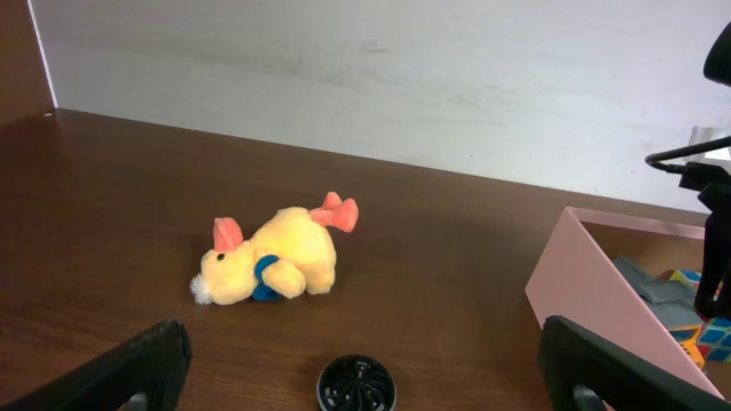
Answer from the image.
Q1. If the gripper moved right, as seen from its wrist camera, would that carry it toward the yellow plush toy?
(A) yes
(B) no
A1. (B) no

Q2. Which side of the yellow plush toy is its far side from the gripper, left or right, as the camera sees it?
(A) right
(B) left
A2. (B) left

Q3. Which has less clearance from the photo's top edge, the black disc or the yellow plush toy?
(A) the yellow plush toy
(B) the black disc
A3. (A) the yellow plush toy

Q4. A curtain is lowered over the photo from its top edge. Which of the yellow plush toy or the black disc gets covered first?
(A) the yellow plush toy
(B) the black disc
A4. (A) the yellow plush toy

